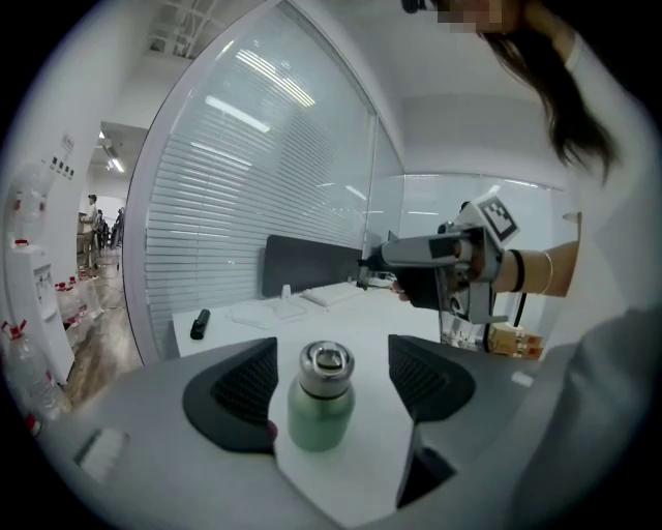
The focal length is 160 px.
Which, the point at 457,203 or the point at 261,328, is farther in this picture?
the point at 457,203

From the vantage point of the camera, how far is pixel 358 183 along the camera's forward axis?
1.034 meters

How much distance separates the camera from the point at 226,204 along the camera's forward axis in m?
0.409

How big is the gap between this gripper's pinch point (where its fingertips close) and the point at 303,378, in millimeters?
56

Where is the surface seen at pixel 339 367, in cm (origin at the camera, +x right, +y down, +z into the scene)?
(0.6, 8.6, 11.5)

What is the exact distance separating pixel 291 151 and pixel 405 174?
2167 millimetres

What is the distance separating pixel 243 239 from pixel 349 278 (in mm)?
709

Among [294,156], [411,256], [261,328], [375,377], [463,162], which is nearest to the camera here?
[411,256]

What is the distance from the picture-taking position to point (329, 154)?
743mm

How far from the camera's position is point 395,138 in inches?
59.52

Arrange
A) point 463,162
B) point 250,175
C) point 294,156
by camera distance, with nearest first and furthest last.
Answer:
1. point 250,175
2. point 294,156
3. point 463,162

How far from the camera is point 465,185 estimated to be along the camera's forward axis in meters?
1.597

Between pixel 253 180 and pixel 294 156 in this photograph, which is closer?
pixel 253 180

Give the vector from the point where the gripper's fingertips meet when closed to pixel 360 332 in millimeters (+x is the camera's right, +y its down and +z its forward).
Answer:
(71, 145, 312)

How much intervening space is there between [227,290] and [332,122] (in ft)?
3.254

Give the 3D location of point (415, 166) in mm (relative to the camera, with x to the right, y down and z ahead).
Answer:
(1212, -1446, 1920)

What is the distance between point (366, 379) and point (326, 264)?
60.2cm

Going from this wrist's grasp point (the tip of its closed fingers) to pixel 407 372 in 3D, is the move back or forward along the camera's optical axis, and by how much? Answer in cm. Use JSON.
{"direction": "back", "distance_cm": 4.6}

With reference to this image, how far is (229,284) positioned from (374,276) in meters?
1.211

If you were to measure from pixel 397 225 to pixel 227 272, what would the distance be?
2094 mm

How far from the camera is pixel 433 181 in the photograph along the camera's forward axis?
184.5 centimetres

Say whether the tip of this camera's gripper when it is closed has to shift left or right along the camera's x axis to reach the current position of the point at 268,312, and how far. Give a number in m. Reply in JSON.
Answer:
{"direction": "left", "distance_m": 0.216}

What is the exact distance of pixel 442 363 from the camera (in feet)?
0.148

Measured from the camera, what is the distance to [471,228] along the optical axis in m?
0.138

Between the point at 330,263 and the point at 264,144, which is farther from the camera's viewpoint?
the point at 330,263

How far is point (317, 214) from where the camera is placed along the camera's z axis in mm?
756

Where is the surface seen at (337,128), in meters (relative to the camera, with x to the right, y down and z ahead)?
(0.027, -0.803, 0.753)
